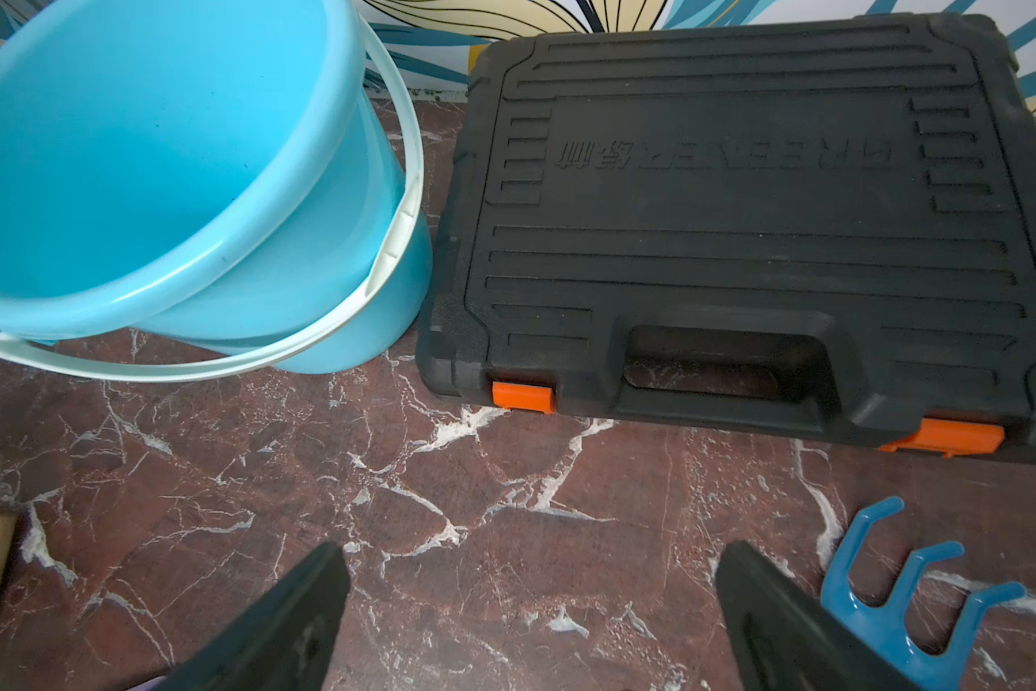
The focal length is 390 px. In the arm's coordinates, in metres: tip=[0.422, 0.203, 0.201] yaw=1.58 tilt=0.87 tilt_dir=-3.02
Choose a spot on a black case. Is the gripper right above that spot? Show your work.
Black case: pixel (783, 195)
Going straight down, the gripper lands at: (565, 532)
Offset right in the picture ≈ 0.140 m
Offset up in the picture ≈ 0.178 m
Picture right, in the arm's axes = (cos(yaw), sin(yaw)) = (cos(1.58), sin(1.58)) = (-0.009, 1.000)
Picture up, in the arm's axes = (-sin(yaw), cos(yaw)) = (-1.000, -0.009)
Move = offset right · picture right + offset up · picture up = 0.140 · (-0.009, 1.000) + 0.178 · (-1.000, -0.009) = (-0.179, 0.138) m
Goal = tip + move = (0.422, 0.203) + (-0.179, 0.138) = (0.243, 0.341) m
Length of the move = √((-0.179)² + 0.138²) = 0.226 m
Lined up (within 0.02 m)? 0.226 ≥ 0.02, so no
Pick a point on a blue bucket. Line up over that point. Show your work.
Blue bucket: pixel (204, 205)
Going straight down, the gripper lands at: (565, 532)
Offset right in the picture ≈ -0.269 m
Offset up in the picture ≈ 0.211 m
Picture right, in the arm's axes = (cos(yaw), sin(yaw)) = (cos(1.58), sin(1.58)) = (-0.009, 1.000)
Picture up, in the arm's axes = (-sin(yaw), cos(yaw)) = (-1.000, -0.009)
Move = offset right · picture right + offset up · picture up = -0.269 · (-0.009, 1.000) + 0.211 · (-1.000, -0.009) = (-0.209, -0.271) m
Goal = tip + move = (0.422, 0.203) + (-0.209, -0.271) = (0.213, -0.068) m
Length of the move = √((-0.209)² + (-0.271)²) = 0.342 m
Lined up before the move (within 0.02 m)? 0.342 ≥ 0.02, so no
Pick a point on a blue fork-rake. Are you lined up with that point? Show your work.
Blue fork-rake: pixel (875, 625)
Going straight down, the gripper lands at: (565, 532)
Offset right in the picture ≈ 0.177 m
Offset up in the picture ≈ -0.042 m
Picture right, in the arm's axes = (cos(yaw), sin(yaw)) = (cos(1.58), sin(1.58)) = (-0.009, 1.000)
Picture up, in the arm's axes = (-sin(yaw), cos(yaw)) = (-1.000, -0.009)
Move = offset right · picture right + offset up · picture up = 0.177 · (-0.009, 1.000) + (-0.042) · (-1.000, -0.009) = (0.040, 0.177) m
Goal = tip + move = (0.422, 0.203) + (0.040, 0.177) = (0.462, 0.380) m
Length of the move = √(0.040² + 0.177²) = 0.181 m
Lined up (within 0.02 m)? 0.181 ≥ 0.02, so no
